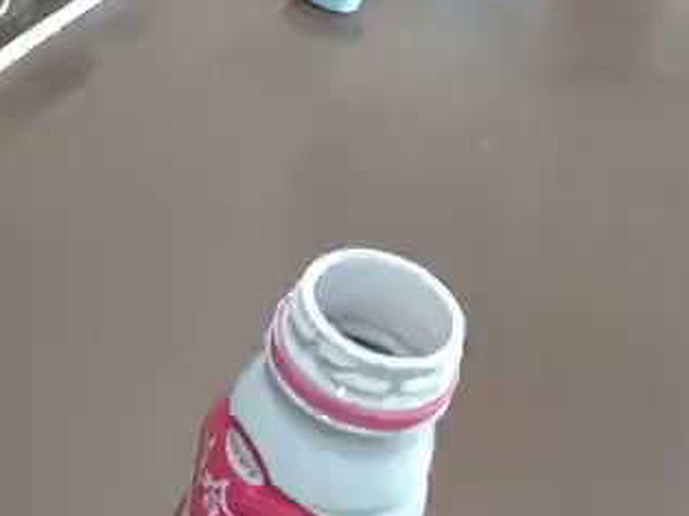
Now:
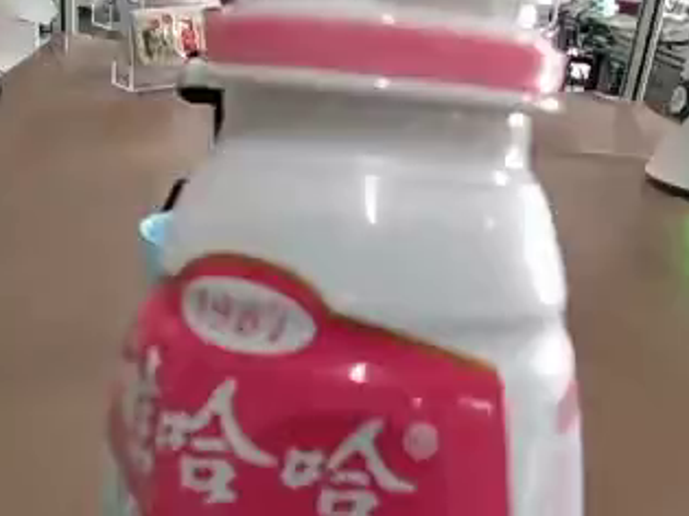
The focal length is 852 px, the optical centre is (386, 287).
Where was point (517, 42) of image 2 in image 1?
moved
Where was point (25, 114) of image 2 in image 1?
out of view
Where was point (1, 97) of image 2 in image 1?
out of view
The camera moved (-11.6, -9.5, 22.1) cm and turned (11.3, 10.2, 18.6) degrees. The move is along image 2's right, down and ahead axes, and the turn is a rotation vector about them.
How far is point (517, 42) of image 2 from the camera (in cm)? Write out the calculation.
Same point in image 1: it moved, so can't triangulate
Depth by eye ≈ 8.2 cm
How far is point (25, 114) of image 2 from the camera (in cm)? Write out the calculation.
Same point in image 1: out of view, so can't triangulate
Depth by eye ≈ 107.8 cm
